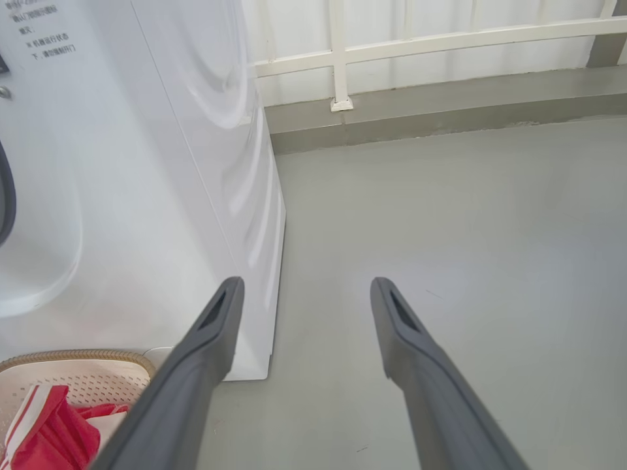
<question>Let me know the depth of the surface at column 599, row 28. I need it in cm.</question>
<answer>Somewhere near 101 centimeters.</answer>
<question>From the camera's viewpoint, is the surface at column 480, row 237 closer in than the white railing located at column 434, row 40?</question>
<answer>Yes</answer>
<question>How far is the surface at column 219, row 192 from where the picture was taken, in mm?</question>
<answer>Looks like 337 millimeters.</answer>
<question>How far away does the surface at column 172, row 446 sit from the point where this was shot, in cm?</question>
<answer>It's about 5 centimeters away.</answer>
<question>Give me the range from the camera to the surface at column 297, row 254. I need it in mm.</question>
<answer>About 691 millimeters from the camera.</answer>
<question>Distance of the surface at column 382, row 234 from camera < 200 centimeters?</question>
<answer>Yes</answer>
